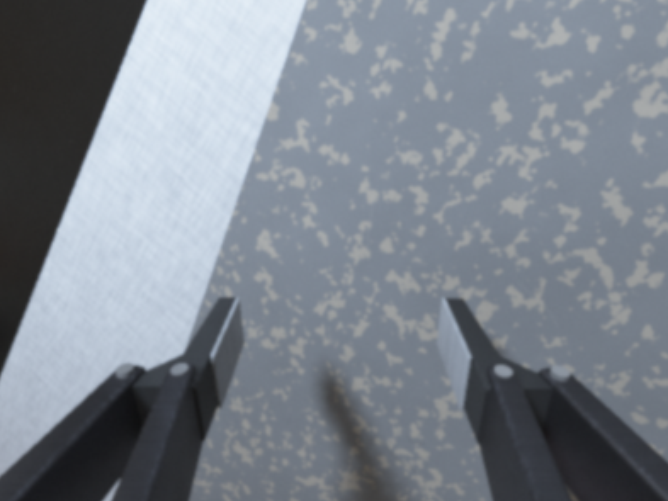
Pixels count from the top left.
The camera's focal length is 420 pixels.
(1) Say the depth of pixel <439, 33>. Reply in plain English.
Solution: 15.4 centimeters or so.
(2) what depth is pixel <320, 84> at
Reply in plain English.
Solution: 17.4 centimeters from the camera.
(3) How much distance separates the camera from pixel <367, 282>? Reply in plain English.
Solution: Roughly 19.5 centimeters from the viewpoint.
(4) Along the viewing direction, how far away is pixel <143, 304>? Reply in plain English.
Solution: Estimated at 25.0 centimeters.
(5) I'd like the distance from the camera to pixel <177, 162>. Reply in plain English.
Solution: I'd estimate 21.1 centimeters.
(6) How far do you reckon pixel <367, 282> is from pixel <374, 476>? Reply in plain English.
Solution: Looks like 11.5 centimeters.
